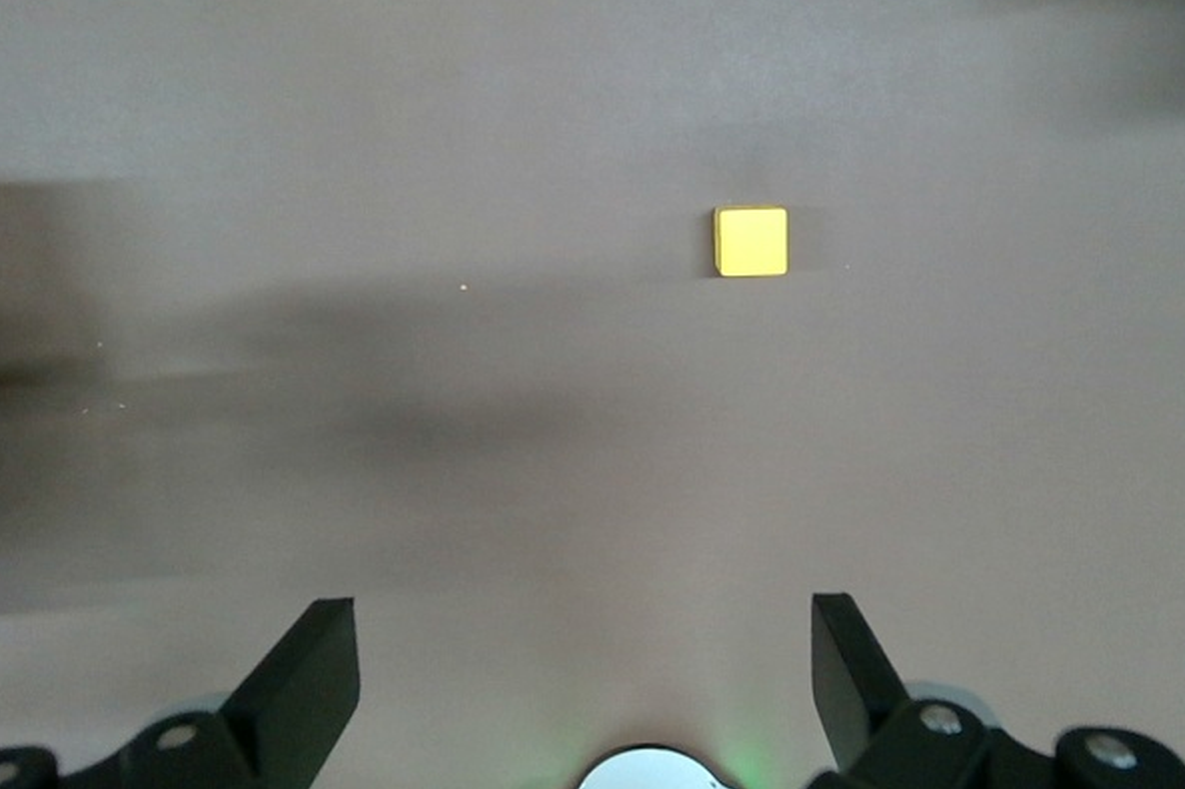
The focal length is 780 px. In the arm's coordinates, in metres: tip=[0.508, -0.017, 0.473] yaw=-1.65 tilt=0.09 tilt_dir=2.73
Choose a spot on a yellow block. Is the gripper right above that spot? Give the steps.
Yellow block: at (748, 230)
Spot straight below the gripper: (634, 284)
Offset right in the picture ≈ 0.086 m
Offset up in the picture ≈ 0.046 m
Picture right, in the arm's axes = (cos(yaw), sin(yaw)) = (cos(-1.65), sin(-1.65)) = (-0.079, -0.997)
Picture up, in the arm's axes = (-sin(yaw), cos(yaw)) = (0.997, -0.079)
Move = offset right · picture right + offset up · picture up = 0.086 · (-0.079, -0.997) + 0.046 · (0.997, -0.079) = (0.039, -0.089) m
Goal = tip + move = (0.508, -0.017) + (0.039, -0.089) = (0.547, -0.106) m
Length of the move = √(0.039² + (-0.089)²) = 0.097 m
Lined up (within 0.02 m)? 0.097 ≥ 0.02, so no
